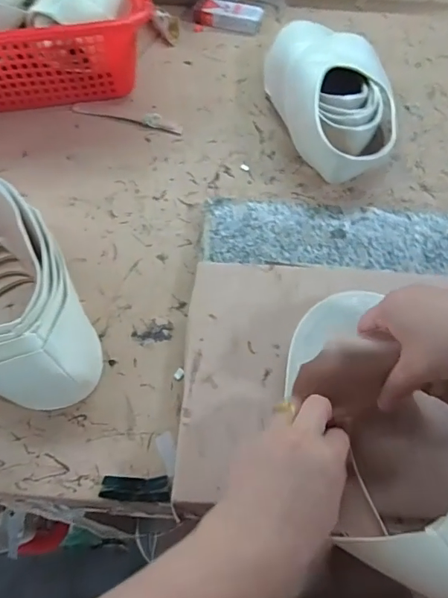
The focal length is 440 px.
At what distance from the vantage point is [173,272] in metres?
0.453

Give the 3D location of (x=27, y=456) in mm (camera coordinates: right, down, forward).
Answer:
(-157, 126, 366)

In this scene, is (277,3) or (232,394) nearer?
(232,394)

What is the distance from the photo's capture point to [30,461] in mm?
364

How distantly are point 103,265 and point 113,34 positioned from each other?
0.871 ft

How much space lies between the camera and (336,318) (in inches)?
14.94

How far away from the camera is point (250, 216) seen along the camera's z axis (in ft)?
1.531

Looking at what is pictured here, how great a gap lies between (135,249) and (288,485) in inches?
11.30

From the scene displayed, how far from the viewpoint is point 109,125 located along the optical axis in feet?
1.830

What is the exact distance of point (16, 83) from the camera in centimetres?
51.7

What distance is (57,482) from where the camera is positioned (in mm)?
357

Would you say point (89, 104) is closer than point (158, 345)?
No

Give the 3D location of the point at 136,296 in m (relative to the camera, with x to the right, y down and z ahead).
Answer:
(-0.086, -0.003, 0.440)

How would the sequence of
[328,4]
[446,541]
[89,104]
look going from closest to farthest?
[446,541]
[89,104]
[328,4]

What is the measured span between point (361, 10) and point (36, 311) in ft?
2.217

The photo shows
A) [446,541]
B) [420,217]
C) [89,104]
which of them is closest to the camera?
[446,541]

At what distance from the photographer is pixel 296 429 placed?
0.962ft

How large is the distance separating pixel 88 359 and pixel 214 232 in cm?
17.6

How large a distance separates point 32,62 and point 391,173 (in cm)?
43.9

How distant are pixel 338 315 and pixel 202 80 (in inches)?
16.18

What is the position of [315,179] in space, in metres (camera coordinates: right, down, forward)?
(0.111, -0.144, 0.519)

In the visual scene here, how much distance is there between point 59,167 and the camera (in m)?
0.523

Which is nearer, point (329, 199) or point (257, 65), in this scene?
point (329, 199)
